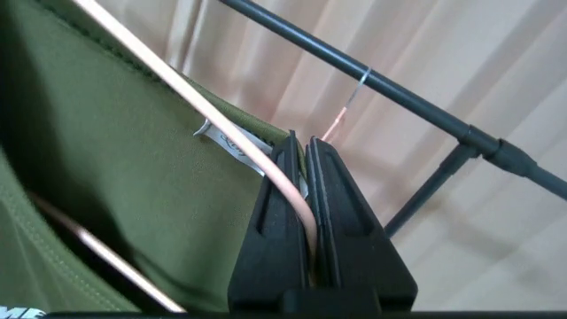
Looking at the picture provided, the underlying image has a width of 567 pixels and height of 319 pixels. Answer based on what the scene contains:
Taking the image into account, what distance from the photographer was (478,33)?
457 mm

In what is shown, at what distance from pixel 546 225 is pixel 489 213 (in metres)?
0.10

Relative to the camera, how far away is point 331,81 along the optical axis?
0.59 m

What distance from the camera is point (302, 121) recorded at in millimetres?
650

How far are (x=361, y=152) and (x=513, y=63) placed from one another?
0.30m

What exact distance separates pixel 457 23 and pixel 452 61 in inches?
2.44

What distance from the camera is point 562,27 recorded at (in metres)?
0.42

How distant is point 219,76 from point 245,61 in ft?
0.26

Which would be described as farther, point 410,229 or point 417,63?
point 410,229

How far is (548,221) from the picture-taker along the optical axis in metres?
0.58

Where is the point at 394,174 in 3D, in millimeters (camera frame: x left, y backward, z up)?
(-250, -634, -31)

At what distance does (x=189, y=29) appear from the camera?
60.8 centimetres

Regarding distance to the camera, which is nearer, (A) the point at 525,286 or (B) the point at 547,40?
(B) the point at 547,40

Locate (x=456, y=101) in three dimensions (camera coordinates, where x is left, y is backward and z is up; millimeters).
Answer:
(-322, -523, 109)

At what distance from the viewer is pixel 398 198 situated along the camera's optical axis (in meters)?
0.66

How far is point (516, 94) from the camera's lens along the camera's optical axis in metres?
0.49

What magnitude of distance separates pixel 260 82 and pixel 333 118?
17.8cm

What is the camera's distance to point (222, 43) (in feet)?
2.00

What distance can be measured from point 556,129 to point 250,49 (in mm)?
589

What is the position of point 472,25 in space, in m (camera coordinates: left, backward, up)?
(-0.307, -0.455, 0.218)
